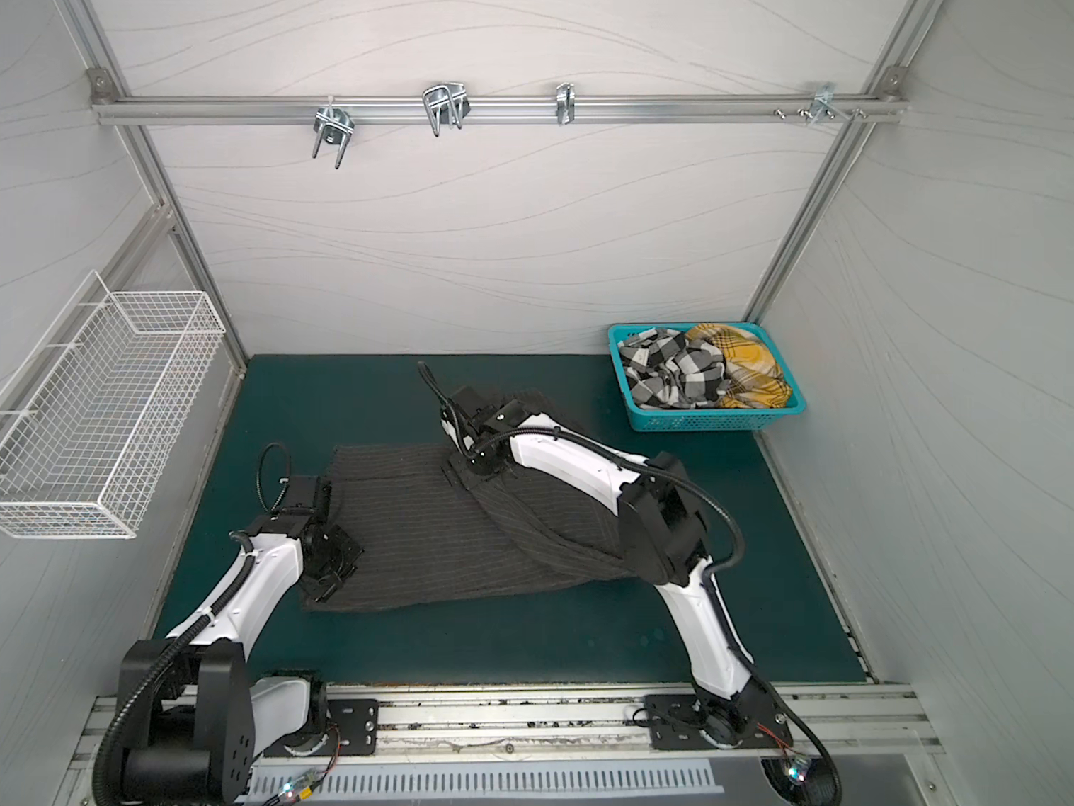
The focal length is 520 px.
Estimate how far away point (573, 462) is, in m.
0.63
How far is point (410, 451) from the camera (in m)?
1.06
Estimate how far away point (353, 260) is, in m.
1.07
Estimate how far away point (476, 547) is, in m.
0.94
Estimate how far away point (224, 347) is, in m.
1.21
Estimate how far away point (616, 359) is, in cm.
111.5
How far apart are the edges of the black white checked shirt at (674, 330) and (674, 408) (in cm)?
16.4
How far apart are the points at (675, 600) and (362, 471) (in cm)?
63.5
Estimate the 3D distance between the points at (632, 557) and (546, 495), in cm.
38.5
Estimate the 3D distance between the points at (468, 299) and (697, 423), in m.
0.55
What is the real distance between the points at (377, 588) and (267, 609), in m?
0.37
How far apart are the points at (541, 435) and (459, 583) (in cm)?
35.9
